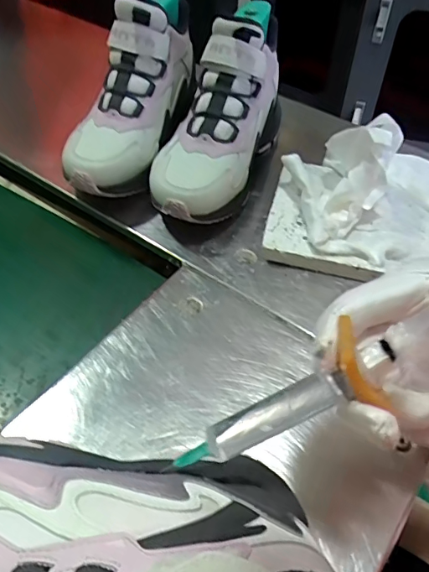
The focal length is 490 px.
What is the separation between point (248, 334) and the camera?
37.5 centimetres

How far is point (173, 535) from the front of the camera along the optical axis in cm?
18.3

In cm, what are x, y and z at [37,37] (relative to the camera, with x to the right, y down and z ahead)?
(-31.5, -44.2, 86.1)

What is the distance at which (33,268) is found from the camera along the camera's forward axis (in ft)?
1.489

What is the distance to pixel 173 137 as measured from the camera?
1.497 feet

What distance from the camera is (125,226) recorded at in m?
0.451

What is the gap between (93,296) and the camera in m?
0.438

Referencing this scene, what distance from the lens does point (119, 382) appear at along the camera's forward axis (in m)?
0.347

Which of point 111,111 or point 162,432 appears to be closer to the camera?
point 162,432

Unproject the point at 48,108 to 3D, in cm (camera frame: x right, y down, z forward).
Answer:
(-26.4, -28.2, 77.1)

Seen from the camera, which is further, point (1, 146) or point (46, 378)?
point (1, 146)

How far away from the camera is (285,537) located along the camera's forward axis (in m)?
0.198

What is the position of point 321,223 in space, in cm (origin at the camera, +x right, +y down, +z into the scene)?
(9.0, -5.2, 40.8)

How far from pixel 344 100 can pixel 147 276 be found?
4.742 ft

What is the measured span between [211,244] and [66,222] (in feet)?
0.550

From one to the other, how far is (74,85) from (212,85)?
376 mm

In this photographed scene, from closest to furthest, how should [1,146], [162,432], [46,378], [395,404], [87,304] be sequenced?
1. [395,404]
2. [162,432]
3. [46,378]
4. [87,304]
5. [1,146]

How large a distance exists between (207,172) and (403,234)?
0.577 feet

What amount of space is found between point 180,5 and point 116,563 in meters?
0.499

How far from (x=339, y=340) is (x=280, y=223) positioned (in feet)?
0.795

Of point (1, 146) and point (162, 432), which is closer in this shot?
point (162, 432)

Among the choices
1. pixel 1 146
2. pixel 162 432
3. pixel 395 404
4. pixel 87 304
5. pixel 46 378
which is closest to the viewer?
pixel 395 404

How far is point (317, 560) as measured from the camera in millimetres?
191
